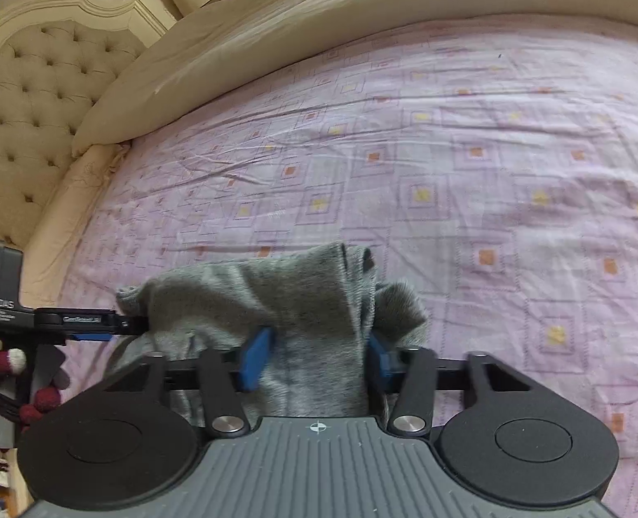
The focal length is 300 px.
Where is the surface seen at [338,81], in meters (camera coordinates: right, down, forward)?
(0.024, -0.220, 0.335)

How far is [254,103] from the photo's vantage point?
421mm

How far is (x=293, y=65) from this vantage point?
0.435 meters

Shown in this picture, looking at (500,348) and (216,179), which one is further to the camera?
(216,179)

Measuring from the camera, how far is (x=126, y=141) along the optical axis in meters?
0.739

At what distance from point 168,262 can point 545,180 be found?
13.96 inches

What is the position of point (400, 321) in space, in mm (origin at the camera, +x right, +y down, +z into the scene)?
(37, 28, 134)

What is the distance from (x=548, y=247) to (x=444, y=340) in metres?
0.083

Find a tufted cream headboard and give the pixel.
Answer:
(44, 91)

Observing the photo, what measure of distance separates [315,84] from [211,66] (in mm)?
275

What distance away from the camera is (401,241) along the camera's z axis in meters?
0.190

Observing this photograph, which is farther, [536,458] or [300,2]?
[300,2]

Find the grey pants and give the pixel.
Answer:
(311,302)

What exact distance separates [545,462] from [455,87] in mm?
300

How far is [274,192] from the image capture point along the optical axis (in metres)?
0.276

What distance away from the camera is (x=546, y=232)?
14.5 centimetres

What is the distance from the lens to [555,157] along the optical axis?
0.161 meters

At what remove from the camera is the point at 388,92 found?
278 millimetres

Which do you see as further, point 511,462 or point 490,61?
point 490,61
